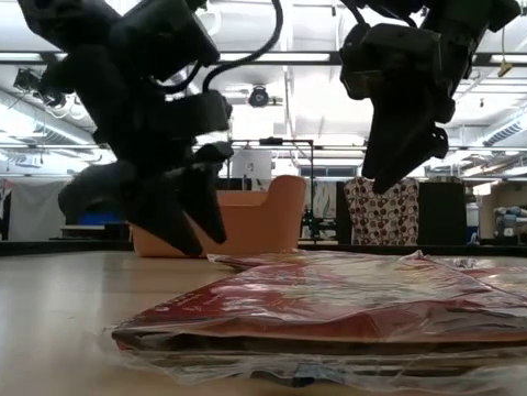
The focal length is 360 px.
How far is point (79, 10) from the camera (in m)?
0.299
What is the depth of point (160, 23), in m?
0.296
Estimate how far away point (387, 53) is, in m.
0.255
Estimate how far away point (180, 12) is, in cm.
29.5
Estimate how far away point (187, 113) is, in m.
0.284
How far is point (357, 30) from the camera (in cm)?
33.3
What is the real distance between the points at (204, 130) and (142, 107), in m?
0.066
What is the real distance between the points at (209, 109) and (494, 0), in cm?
27.2
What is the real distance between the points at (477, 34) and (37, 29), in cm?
38.7
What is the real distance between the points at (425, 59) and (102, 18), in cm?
26.8
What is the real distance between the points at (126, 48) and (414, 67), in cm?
24.3
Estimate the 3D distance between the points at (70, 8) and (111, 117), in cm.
9.6
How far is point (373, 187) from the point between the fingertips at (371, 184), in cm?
2.0
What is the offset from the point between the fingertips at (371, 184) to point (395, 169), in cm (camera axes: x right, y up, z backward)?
2.7, 1.4, -1.8
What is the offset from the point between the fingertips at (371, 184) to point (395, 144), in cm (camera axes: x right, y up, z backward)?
1.3, 3.1, 3.3
